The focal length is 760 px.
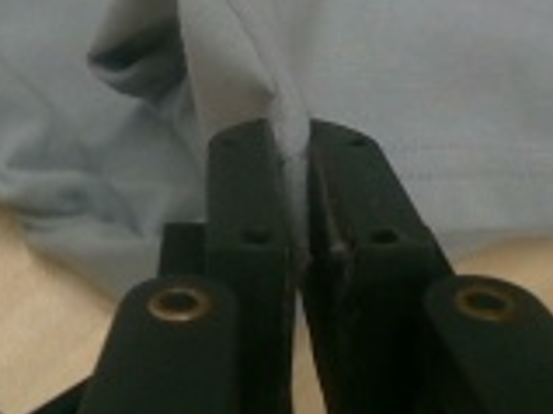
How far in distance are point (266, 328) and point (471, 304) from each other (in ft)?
0.07

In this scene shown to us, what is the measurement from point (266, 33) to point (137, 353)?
0.277 ft

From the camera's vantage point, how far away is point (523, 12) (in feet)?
0.61

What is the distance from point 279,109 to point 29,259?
6.4 centimetres

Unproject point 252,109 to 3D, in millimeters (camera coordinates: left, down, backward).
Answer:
(4, -17, -127)

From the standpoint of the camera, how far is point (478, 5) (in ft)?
0.59

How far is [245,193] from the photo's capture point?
90 mm

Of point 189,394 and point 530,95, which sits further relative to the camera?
point 530,95

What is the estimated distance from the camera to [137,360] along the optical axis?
0.07 m

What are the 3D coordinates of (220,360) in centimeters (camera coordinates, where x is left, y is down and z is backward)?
(0.5, 1.3, -6.5)

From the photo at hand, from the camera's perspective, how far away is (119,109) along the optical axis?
6.43 inches

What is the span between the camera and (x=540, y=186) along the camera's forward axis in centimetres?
17.8

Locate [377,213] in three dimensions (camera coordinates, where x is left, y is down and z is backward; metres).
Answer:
(-0.011, 0.001, -0.084)

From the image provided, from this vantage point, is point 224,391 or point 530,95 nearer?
point 224,391

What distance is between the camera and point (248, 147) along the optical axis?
0.339 feet

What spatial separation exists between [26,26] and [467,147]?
0.10 meters

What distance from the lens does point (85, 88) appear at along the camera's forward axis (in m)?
0.16

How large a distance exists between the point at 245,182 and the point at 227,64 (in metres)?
0.04

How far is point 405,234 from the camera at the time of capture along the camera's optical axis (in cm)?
8.0
